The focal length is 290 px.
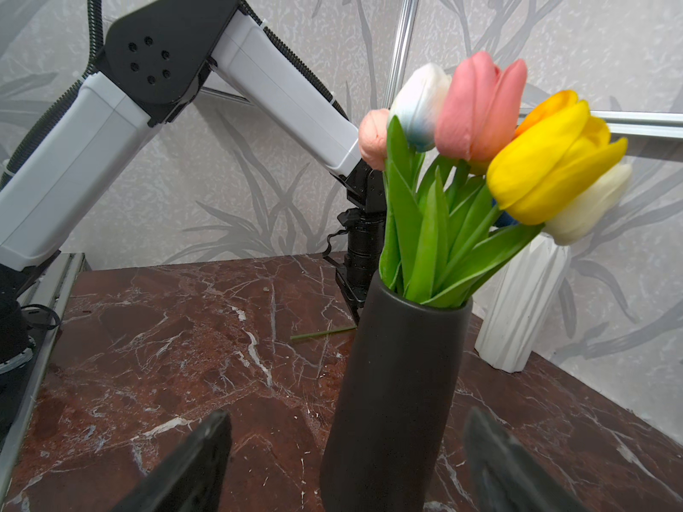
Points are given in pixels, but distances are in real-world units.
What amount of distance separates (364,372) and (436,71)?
179 mm

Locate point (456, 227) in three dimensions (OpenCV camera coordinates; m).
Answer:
(0.067, -0.015, 0.166)

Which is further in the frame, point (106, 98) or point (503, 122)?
point (106, 98)

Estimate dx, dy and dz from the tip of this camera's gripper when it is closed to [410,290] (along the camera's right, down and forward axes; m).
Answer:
(0.042, -0.031, 0.084)

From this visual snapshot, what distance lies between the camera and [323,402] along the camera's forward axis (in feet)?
1.202

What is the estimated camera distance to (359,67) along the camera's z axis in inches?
30.75

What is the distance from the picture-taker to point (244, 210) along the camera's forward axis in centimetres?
75.3

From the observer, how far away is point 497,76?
0.133 m

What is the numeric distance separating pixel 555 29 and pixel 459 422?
0.661 m

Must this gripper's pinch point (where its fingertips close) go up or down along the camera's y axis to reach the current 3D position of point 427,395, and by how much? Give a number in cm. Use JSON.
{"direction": "down", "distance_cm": 3.5}

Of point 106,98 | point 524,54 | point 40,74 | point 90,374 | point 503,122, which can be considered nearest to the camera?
point 503,122

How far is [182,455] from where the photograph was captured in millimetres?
73

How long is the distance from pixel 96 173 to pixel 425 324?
317 mm

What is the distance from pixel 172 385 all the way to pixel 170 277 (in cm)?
28.0

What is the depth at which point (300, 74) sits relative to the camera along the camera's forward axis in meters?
0.303

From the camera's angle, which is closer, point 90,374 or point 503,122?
point 503,122

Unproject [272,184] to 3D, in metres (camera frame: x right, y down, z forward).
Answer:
(-0.183, -0.176, 0.766)

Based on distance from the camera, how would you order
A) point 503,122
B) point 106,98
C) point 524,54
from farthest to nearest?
1. point 524,54
2. point 106,98
3. point 503,122

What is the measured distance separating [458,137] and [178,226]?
0.701 m

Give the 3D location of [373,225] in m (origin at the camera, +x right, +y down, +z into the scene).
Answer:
(0.044, -0.038, 0.396)

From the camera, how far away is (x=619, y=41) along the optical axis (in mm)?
460

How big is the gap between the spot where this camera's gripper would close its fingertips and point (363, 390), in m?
0.116

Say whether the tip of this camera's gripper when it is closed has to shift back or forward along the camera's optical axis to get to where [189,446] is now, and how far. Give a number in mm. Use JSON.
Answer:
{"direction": "back", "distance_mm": 18}

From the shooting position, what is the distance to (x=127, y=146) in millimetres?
272

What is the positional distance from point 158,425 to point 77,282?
361 mm

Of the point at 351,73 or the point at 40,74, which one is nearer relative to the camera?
the point at 40,74

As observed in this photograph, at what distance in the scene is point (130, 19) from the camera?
231mm
